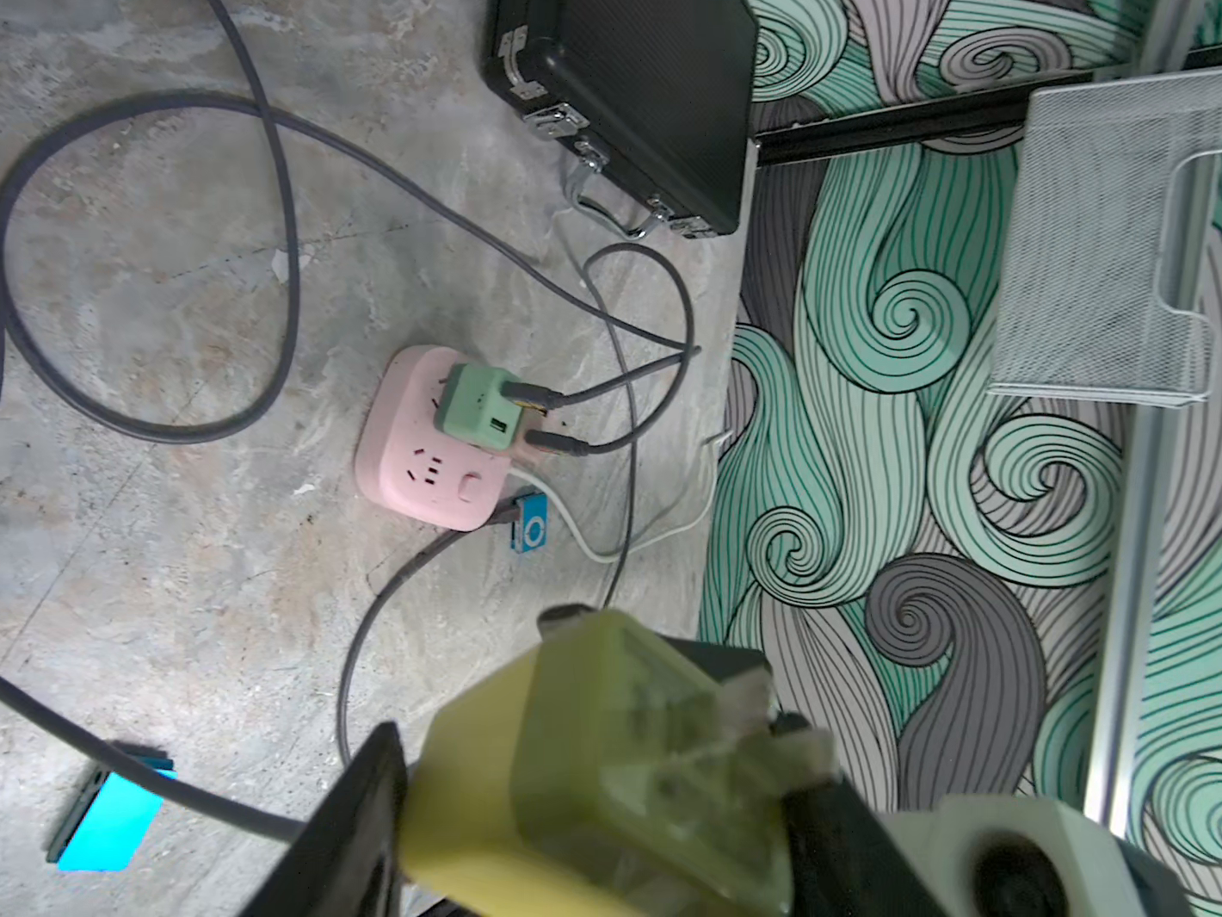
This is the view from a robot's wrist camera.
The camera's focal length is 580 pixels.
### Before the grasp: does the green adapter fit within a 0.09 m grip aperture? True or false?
true

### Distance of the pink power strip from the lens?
~0.347 m

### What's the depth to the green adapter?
~0.321 m

